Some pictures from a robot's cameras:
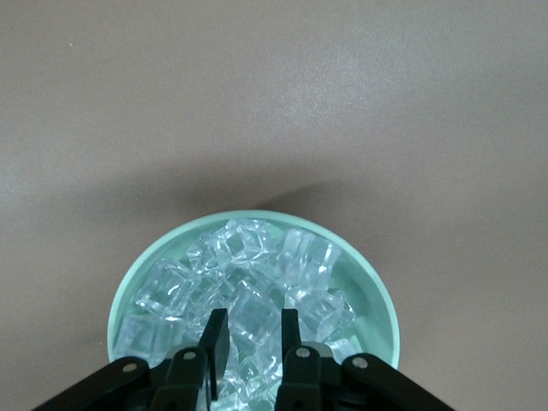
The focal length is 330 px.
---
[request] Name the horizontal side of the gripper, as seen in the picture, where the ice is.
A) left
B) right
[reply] A
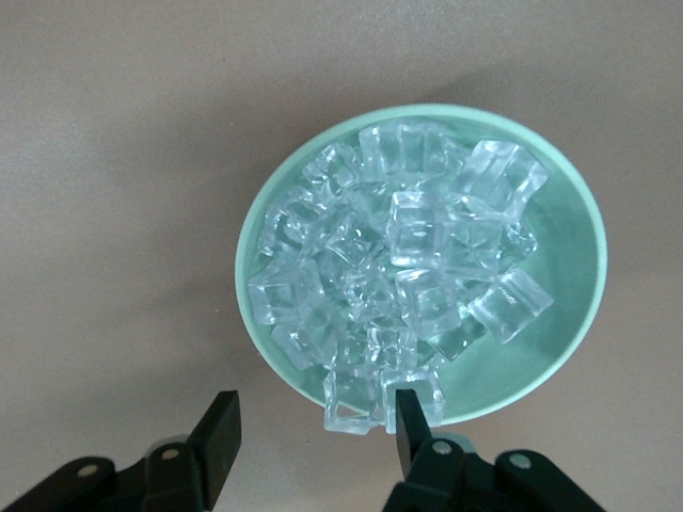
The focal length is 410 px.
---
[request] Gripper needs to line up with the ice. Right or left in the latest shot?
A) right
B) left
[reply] A
